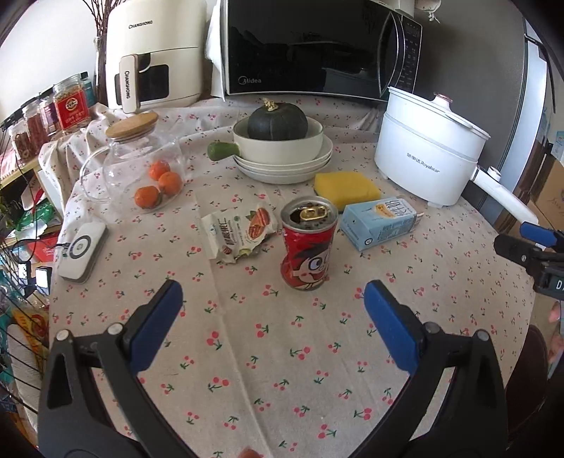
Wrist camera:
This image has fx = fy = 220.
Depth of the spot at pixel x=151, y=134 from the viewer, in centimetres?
25.2 cm.
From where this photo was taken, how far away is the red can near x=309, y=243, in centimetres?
16.4 cm.
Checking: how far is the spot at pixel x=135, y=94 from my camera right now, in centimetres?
28.1 cm.
